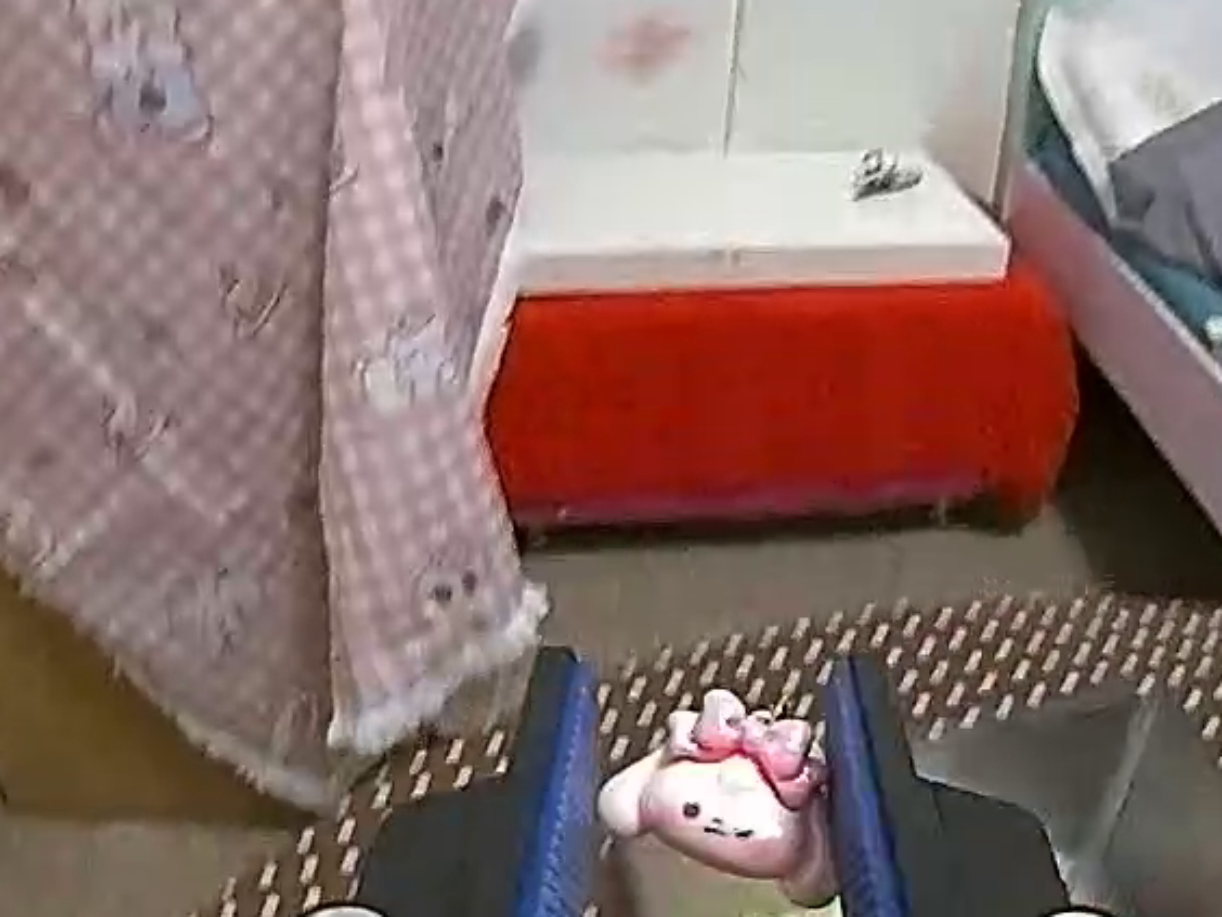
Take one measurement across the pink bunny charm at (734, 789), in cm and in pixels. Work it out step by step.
Actual size ≈ 1.5 cm
Endpoints: (708, 866), (760, 718)
Apparent size = sqrt((760 - 708)^2 + (866 - 718)^2) = 157 px
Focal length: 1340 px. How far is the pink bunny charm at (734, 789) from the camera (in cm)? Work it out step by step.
Depth = focal length * actual size / apparent size = 1340 * 1.5 / 157 = 12.8 cm
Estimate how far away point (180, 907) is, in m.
1.08
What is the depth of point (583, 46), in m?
1.61
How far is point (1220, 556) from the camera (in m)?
1.63
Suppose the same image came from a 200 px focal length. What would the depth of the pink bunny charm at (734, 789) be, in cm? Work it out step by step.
Depth = focal length * actual size / apparent size = 200 * 1.5 / 157 = 1.9 cm
